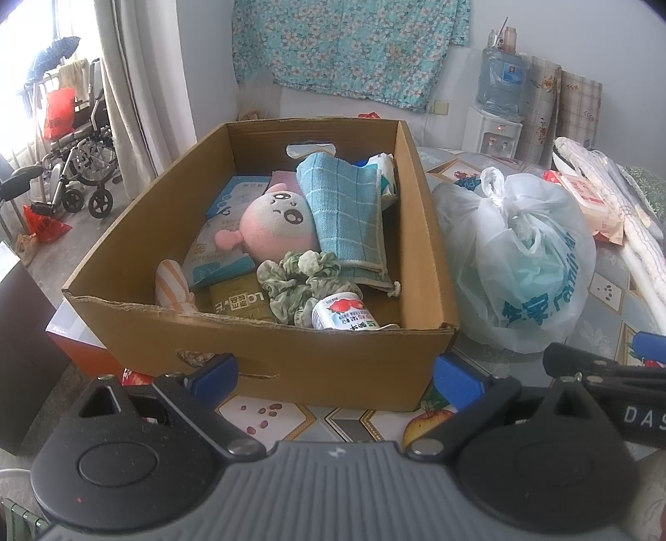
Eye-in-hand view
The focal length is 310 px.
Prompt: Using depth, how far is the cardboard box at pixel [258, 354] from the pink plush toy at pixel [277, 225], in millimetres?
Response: About 147 mm, straight-line.

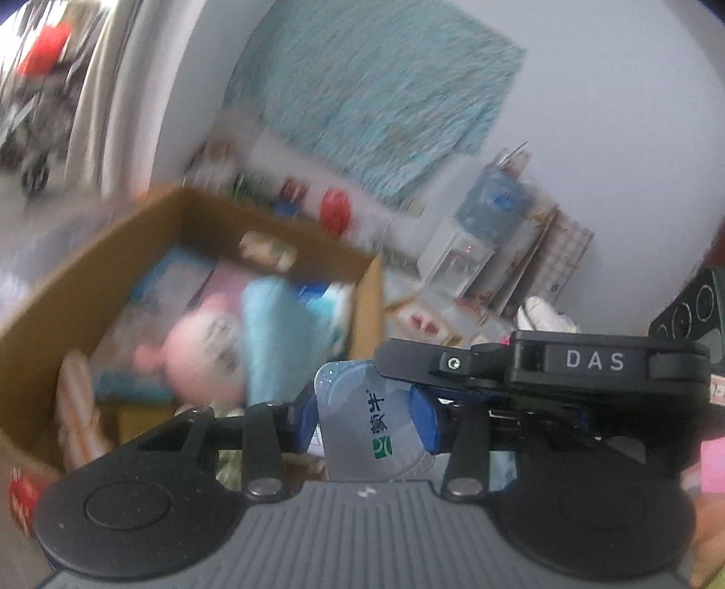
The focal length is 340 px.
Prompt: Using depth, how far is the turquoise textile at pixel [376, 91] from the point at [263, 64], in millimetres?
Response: About 605 mm, straight-line.

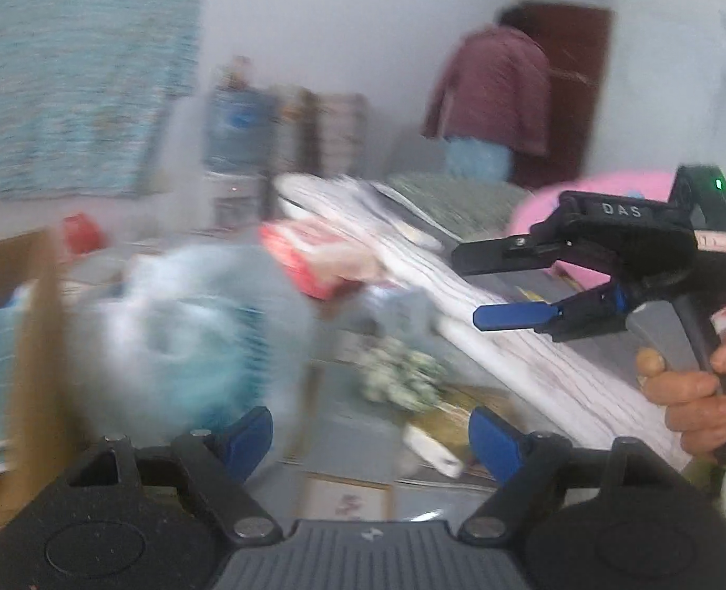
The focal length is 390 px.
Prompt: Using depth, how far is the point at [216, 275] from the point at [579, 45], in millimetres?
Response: About 2917 mm, straight-line.

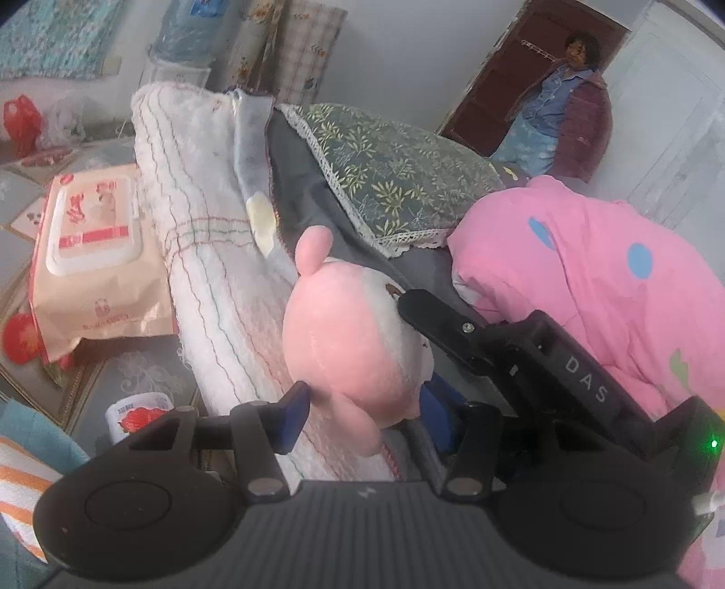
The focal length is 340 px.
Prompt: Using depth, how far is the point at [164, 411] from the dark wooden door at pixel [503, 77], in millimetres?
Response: About 2672 mm, straight-line.

